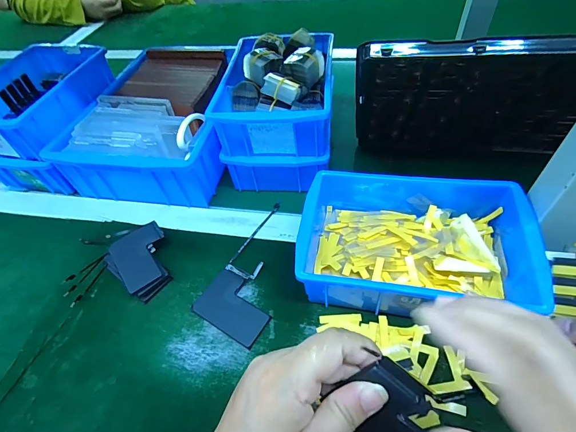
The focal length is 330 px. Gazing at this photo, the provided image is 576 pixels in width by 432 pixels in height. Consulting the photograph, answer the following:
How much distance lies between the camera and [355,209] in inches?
15.58

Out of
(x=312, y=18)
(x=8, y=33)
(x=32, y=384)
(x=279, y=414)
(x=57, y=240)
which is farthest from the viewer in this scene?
(x=8, y=33)

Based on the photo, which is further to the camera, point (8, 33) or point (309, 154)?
point (8, 33)

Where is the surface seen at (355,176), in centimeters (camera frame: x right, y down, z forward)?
(7.7, -4.6, 37.9)

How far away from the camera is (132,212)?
434mm

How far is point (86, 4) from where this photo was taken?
92.2 cm

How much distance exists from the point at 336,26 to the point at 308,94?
0.508m

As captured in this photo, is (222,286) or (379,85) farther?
(222,286)

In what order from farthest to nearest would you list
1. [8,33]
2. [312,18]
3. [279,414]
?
[8,33] → [312,18] → [279,414]

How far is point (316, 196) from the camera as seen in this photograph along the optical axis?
0.337 metres

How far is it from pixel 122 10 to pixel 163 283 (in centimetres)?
95.0

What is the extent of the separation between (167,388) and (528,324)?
0.277 meters

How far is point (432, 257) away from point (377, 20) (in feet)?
2.159

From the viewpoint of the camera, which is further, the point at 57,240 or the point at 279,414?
the point at 57,240

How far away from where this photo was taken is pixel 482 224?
34.5 cm

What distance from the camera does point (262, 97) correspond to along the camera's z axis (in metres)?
0.385

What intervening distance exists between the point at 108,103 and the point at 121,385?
36.6 centimetres

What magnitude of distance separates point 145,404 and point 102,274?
157 millimetres

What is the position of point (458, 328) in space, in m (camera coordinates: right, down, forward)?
(0.070, 0.046, 0.136)

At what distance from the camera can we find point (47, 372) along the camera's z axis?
0.307m

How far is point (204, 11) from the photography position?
890mm

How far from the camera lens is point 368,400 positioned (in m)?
0.171

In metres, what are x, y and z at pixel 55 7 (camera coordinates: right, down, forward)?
(-0.672, -0.603, 0.954)
